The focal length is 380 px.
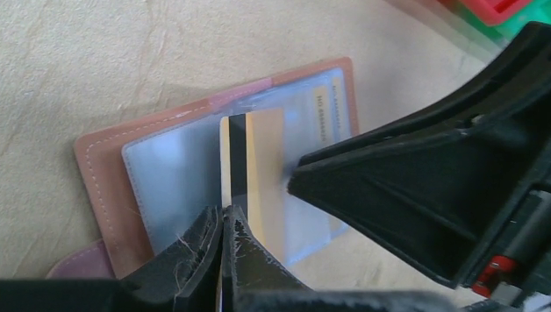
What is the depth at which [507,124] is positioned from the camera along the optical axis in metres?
0.13

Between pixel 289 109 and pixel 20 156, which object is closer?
pixel 20 156

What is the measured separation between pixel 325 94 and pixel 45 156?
13.9cm

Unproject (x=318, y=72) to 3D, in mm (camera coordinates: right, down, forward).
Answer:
(23, -46, 210)

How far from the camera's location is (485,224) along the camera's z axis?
144 millimetres

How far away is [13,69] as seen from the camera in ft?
0.38

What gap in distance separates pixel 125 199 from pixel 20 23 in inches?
2.81

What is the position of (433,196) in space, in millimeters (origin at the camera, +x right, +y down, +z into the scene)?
(63, 16, 156)

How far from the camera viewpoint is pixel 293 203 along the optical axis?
198 mm

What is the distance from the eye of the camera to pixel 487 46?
0.37 meters

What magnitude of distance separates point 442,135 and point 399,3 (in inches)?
6.01

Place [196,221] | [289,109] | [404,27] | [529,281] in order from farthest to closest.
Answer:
1. [404,27]
2. [289,109]
3. [529,281]
4. [196,221]

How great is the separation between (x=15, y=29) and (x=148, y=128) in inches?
2.24

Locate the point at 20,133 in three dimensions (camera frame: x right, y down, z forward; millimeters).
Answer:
(-86, -8, 119)

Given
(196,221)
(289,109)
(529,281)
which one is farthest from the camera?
(289,109)

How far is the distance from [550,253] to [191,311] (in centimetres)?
12.8

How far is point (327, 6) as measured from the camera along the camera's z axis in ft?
0.70

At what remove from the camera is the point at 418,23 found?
282 mm

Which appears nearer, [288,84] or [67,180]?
[67,180]

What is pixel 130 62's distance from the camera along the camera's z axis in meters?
0.14

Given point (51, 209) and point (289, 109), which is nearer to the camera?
point (51, 209)

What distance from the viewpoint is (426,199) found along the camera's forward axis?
0.517ft

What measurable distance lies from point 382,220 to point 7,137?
148 mm
